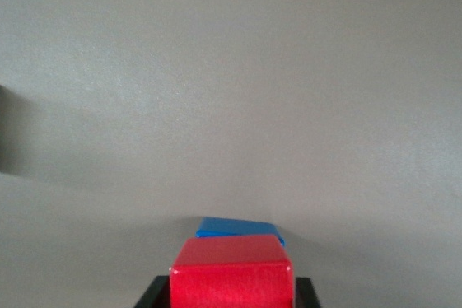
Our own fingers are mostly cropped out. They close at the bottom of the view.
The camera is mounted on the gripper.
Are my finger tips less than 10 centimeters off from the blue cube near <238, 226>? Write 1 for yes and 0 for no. 1
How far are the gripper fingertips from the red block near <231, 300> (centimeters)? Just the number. 3.6
